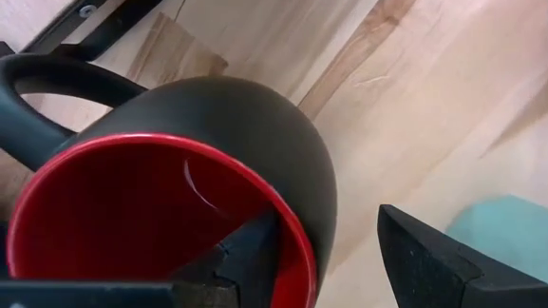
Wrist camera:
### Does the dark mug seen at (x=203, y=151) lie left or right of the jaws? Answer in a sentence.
To reach the dark mug seen at (x=203, y=151), the hand has to go left.

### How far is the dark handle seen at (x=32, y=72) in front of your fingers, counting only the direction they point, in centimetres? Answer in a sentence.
The gripper's remaining advance to be level with the dark handle seen at (x=32, y=72) is 0.9 cm.

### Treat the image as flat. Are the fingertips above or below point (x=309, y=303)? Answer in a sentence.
The fingertips appear above point (x=309, y=303) in the image.

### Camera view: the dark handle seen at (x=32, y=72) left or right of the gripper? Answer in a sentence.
For alignment with the dark handle seen at (x=32, y=72), the direction of travel is left.

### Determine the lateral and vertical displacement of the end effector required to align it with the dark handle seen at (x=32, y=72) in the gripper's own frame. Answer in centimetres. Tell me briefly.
Shift 10.1 cm left and 5.0 cm up.

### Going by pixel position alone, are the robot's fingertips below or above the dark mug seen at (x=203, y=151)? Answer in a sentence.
In the camera image, the robot's fingertips are below the dark mug seen at (x=203, y=151).

